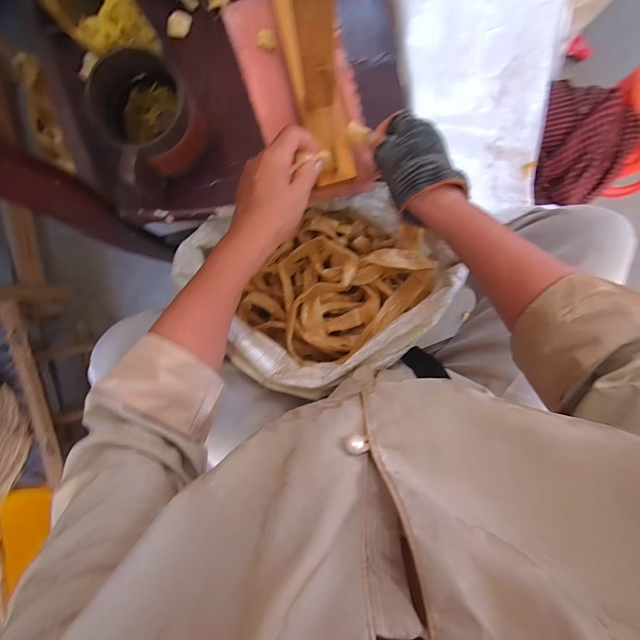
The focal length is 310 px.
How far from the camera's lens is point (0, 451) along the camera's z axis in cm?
50.7

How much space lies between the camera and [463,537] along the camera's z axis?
0.446 feet

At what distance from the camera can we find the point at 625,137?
0.516 metres

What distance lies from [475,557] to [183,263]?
37.5cm

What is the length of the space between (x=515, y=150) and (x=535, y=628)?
0.658 metres

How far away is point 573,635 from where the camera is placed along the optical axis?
111mm

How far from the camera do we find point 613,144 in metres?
0.522

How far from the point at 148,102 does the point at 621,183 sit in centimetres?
84.6

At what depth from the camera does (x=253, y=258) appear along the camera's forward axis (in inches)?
11.35

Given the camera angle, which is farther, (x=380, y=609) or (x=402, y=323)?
(x=402, y=323)

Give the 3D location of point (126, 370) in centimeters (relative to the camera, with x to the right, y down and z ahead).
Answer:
(-16.6, 4.4, 26.8)

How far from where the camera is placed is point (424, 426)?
178 mm

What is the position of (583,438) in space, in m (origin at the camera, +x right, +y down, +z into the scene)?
(0.129, 0.058, 0.153)

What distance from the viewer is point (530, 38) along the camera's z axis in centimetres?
54.8

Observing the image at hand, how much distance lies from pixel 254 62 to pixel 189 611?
19.27 inches

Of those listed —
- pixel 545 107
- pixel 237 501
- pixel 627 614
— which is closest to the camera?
pixel 627 614

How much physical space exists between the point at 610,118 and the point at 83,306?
1.201 metres

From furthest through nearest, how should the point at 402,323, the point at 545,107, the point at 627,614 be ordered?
the point at 545,107
the point at 402,323
the point at 627,614

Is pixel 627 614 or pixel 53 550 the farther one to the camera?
pixel 53 550

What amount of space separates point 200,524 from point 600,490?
0.655ft

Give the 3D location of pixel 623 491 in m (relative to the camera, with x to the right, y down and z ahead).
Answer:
(0.135, 0.076, 0.139)

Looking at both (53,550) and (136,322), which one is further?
(136,322)

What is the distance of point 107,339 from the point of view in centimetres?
34.8
